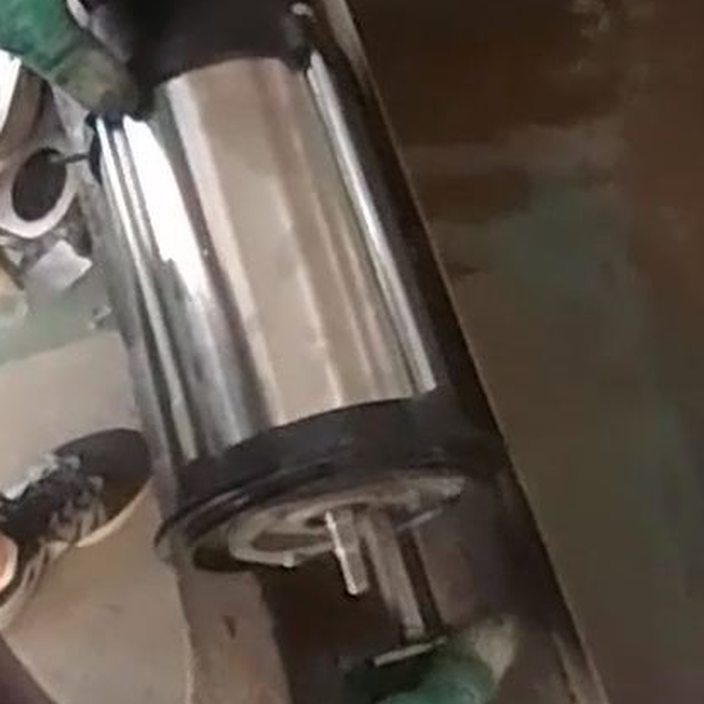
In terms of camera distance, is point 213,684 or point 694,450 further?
point 694,450

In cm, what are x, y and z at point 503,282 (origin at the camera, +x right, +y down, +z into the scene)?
(10.8, -5.0, 85.1)

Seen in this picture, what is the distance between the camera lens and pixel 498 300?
855mm

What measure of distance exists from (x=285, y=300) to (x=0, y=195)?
34.50 inches

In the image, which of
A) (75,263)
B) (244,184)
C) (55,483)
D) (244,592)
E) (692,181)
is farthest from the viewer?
(75,263)

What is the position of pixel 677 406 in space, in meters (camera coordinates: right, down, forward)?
(0.227, 0.038, 0.833)

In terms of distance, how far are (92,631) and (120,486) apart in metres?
0.163

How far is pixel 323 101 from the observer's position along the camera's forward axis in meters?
0.516

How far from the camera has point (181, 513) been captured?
1.504 ft

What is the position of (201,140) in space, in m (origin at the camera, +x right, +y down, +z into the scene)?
(-0.063, -0.089, 0.502)

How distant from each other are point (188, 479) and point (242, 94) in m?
0.165

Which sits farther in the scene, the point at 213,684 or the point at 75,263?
the point at 75,263

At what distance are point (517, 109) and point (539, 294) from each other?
0.132m

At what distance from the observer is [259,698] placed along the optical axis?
54.2 cm

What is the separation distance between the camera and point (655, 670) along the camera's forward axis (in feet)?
2.794

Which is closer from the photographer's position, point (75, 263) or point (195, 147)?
point (195, 147)

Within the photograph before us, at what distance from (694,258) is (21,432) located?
0.828 meters

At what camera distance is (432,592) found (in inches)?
21.42

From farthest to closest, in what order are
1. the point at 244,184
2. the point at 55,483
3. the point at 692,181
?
the point at 55,483
the point at 692,181
the point at 244,184

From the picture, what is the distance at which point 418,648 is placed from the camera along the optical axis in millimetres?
481

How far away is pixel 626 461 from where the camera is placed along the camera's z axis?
2.783 feet

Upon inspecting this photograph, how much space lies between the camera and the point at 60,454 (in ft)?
4.447

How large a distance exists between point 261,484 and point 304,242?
4.09 inches
